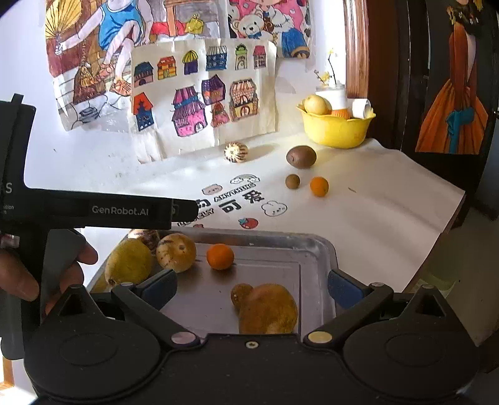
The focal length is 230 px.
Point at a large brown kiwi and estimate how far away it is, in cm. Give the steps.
Position in the image: (301, 157)
Edge pixels: (301, 145), (301, 169)
Size in the image = 169 − 145 = 24 px
Physical size ≈ 5.0 cm
Depth = focal length × physical size ÷ size in the image = 230 × 5.0 ÷ 24 = 47.9 cm
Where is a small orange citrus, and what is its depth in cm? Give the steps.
Position in the image: (220, 256)
Edge pixels: (206, 257), (234, 257)
Size in the image = 234 − 206 = 28 px
Physical size ≈ 3.5 cm
Depth = focal length × physical size ÷ size in the image = 230 × 3.5 ÷ 28 = 28.8 cm
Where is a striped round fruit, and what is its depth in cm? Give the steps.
Position in the image: (236, 151)
Edge pixels: (231, 162), (239, 142)
Size in the image = √((239 − 231)² + (162 − 142)²) = 22 px
Physical size ≈ 4.8 cm
Depth = focal length × physical size ÷ size in the image = 230 × 4.8 ÷ 22 = 50.2 cm
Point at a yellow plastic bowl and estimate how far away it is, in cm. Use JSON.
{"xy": [338, 131], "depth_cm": 50.2}
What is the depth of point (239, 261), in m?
0.298
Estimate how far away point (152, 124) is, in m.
0.441
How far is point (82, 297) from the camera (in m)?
0.066
